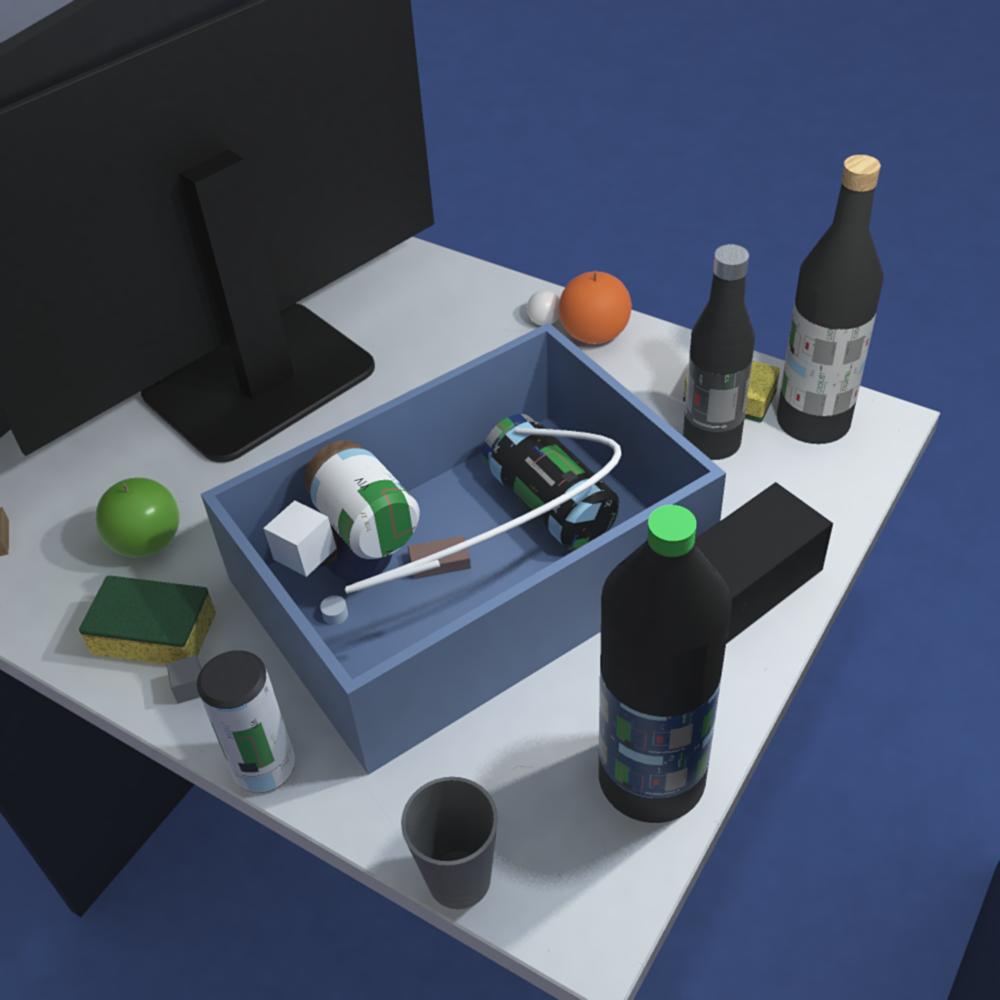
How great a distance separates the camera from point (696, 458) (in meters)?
1.077

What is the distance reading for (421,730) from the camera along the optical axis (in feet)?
3.358

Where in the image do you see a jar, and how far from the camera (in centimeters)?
(361,499), 103.9 centimeters

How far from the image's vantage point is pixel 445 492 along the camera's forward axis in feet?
4.019

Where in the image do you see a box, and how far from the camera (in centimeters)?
(766,552), 106.9 centimeters

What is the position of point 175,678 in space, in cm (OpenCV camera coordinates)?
(-28.0, 15.4, 106.0)

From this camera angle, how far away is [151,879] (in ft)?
5.953

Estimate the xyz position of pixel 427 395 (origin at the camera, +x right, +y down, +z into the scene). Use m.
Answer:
(-0.069, -0.099, 1.160)

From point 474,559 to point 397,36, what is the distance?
532 millimetres

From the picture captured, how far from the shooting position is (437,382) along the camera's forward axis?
3.811 ft

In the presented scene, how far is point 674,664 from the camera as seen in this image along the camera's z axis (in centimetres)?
81.3

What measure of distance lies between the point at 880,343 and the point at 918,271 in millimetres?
269

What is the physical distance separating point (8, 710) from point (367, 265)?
0.693 metres

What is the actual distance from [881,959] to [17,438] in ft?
4.281

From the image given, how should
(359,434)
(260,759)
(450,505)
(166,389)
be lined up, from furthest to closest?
(166,389) > (450,505) > (359,434) > (260,759)

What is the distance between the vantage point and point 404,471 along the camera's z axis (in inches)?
47.49

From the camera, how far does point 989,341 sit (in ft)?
8.285

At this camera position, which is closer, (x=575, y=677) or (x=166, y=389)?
(x=575, y=677)

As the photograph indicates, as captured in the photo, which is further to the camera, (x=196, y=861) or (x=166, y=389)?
(x=196, y=861)
